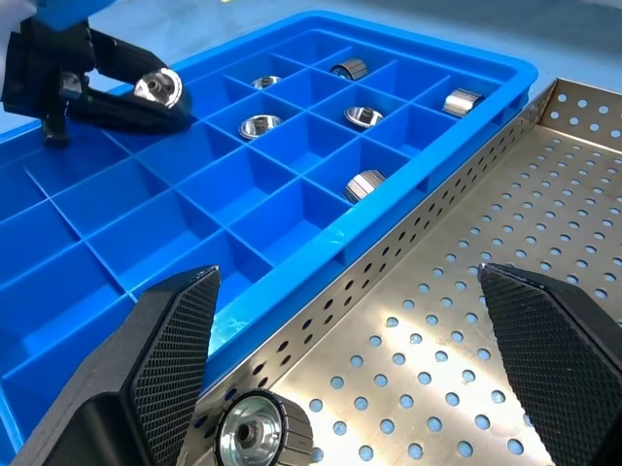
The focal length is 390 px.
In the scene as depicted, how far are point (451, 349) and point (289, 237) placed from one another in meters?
0.118

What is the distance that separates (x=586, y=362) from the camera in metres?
0.064

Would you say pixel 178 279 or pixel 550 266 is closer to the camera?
pixel 178 279

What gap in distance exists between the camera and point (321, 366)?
0.655ft

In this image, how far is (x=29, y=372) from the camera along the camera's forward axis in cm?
16.3

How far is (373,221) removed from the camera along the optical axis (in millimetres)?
189

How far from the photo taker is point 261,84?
346 millimetres

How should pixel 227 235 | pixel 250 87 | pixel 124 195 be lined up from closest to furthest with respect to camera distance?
pixel 227 235, pixel 124 195, pixel 250 87

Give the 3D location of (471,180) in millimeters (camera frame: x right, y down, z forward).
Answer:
(117, -38, 270)

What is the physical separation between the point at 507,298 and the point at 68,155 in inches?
10.99

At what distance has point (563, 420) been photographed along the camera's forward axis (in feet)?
0.227

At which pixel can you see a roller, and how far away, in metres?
(257, 437), 0.152 metres

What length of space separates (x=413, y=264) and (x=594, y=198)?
0.496 feet

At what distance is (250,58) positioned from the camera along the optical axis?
1.150 feet

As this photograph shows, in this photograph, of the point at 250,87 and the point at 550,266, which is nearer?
the point at 550,266

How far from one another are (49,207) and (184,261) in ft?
0.327

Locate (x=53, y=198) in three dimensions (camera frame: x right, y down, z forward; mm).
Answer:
(-154, -21, 231)

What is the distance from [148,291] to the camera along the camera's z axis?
79 mm
